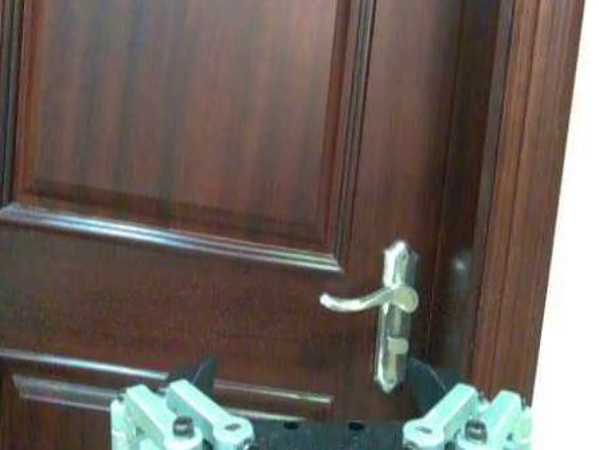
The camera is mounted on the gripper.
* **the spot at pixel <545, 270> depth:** 18 inches
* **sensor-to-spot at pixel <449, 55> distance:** 22 inches
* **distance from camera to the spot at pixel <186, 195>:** 22 inches
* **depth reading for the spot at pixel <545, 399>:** 19 inches
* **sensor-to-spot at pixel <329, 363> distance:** 22 inches
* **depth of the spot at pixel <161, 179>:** 22 inches
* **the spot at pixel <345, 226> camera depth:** 22 inches
